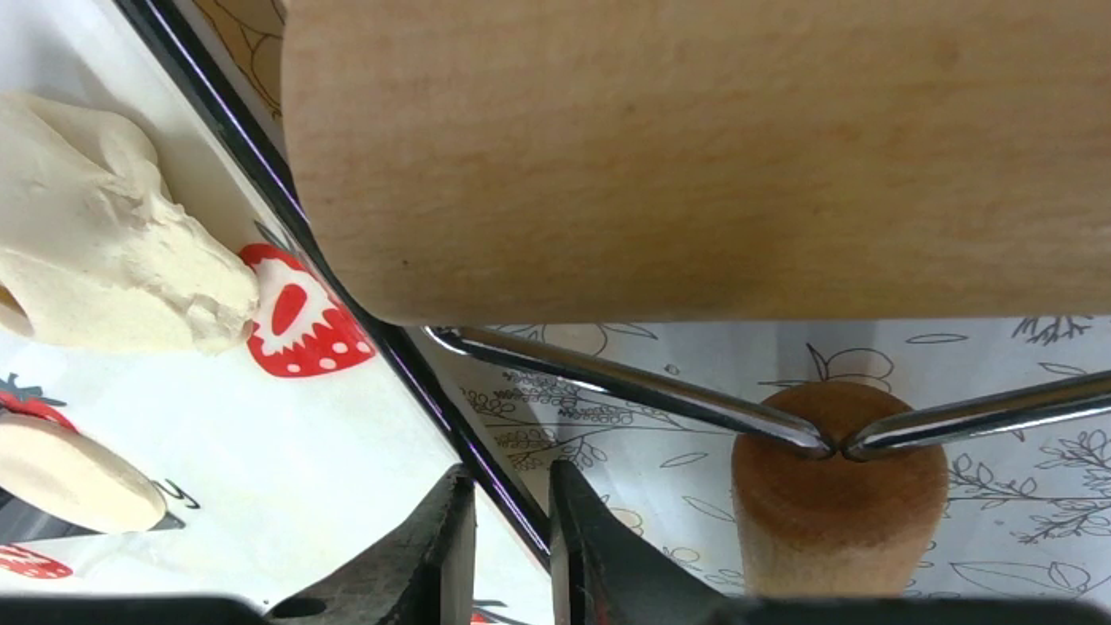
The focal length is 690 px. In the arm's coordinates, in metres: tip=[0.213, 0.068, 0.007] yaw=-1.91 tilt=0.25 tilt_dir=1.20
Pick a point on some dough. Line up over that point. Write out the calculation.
Dough: pixel (43, 461)
Spot straight below the gripper: (511, 474)
Error right in the picture ≈ -0.148 m
Error up in the picture ≈ -0.045 m
Picture right, in the arm's axes = (cos(yaw), sin(yaw)) = (cos(-1.91), sin(-1.91)) = (-0.333, -0.943)
Picture up, in the arm's axes = (-sin(yaw), cos(yaw)) = (0.943, -0.333)
Move = error right × picture right + error up × picture up = -0.148 × (-0.333, -0.943) + (-0.045) × (0.943, -0.333) = (0.007, 0.155) m
New position = tip + move = (0.213, 0.068) + (0.007, 0.155) = (0.220, 0.223) m
Length of the move = √(0.007² + 0.155²) = 0.155 m
Lined up before moving (within 0.02 m)? 0.155 ≥ 0.02, so no
